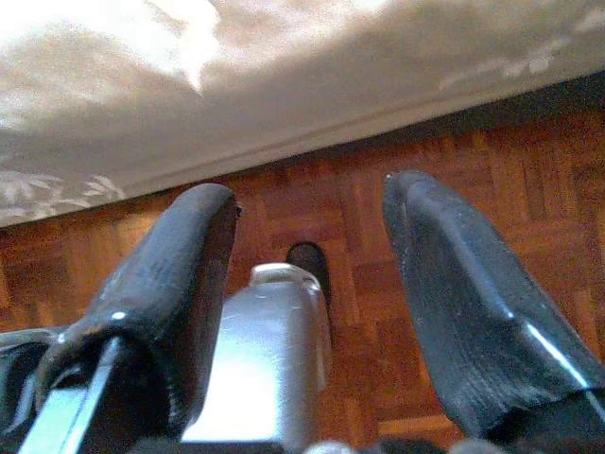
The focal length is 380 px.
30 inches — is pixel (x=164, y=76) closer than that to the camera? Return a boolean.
True
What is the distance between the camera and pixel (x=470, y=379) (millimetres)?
63 millimetres
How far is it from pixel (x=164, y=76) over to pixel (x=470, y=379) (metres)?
0.285 metres
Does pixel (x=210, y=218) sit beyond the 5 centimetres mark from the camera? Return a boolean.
True
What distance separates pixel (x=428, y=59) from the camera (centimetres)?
30.9 centimetres
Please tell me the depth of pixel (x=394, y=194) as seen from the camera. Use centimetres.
9.1 centimetres
